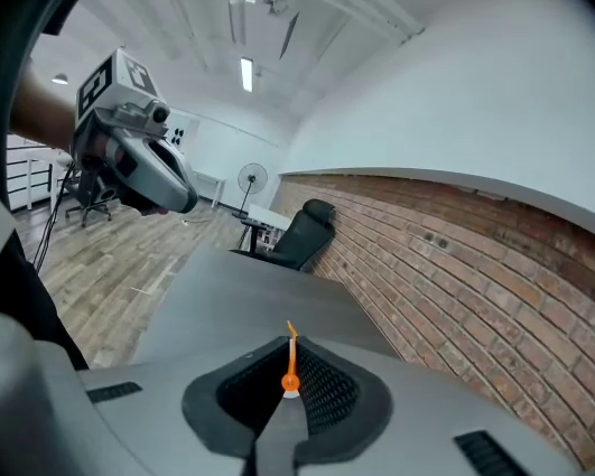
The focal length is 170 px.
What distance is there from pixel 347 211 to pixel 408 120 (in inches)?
26.44

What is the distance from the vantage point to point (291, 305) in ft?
1.86

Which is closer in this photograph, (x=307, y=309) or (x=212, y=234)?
(x=307, y=309)

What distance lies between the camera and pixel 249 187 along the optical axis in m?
4.08

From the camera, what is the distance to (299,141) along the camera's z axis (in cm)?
300.9

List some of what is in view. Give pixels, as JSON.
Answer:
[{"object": "thin orange stick", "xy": [289, 357]}]

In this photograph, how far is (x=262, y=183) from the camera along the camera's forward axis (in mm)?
4142

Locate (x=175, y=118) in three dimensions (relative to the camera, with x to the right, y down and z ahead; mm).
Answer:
(-3497, -3571, 3807)

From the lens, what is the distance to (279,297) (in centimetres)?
58.1

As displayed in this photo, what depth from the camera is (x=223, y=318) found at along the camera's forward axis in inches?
15.13

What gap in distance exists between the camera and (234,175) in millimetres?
4061

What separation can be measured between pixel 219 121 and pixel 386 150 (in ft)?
14.54

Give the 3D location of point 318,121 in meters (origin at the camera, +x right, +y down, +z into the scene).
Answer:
(0.316, -1.757, 2.312)

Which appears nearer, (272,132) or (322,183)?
(322,183)

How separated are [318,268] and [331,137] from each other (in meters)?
1.32

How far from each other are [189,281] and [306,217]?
3.849 feet

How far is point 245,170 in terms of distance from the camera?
3.96 meters

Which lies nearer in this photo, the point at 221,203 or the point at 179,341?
the point at 179,341
